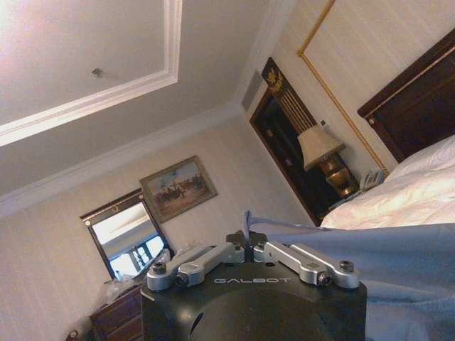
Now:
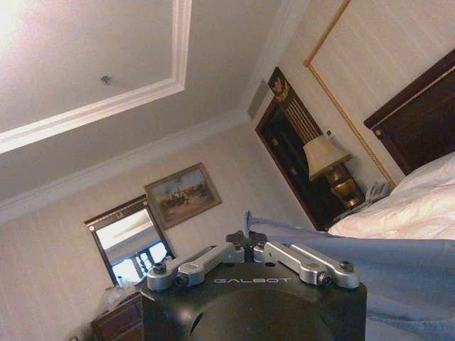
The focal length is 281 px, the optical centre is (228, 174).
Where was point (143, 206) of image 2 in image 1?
[139, 200]
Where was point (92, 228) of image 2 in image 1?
[88, 223]
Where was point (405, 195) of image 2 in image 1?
[399, 181]
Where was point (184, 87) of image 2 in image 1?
[177, 79]
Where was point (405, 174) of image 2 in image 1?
[398, 162]
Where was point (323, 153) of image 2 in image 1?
[317, 143]
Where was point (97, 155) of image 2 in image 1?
[90, 150]
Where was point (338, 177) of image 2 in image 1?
[333, 167]
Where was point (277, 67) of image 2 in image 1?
[270, 58]
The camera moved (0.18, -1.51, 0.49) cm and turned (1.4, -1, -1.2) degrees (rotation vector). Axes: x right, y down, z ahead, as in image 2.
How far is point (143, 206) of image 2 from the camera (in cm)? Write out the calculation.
Same point in image 1: (139, 200)
Lens distortion: small
Corrected for the turn = (139, 200) rotated by (-1.4, 1, 1.2) degrees = (144, 205)
Parallax in x = 144 - 143 = 1 px, too small to triangulate
Depth ~ 345.9 cm
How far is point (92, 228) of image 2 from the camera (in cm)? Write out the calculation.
Same point in image 1: (88, 223)
Lens distortion: small
Corrected for the turn = (88, 223) rotated by (-1.4, 1, 1.2) degrees = (92, 227)
Parallax in y = 227 - 228 = -1 px, too small to triangulate
Depth ~ 323.7 cm
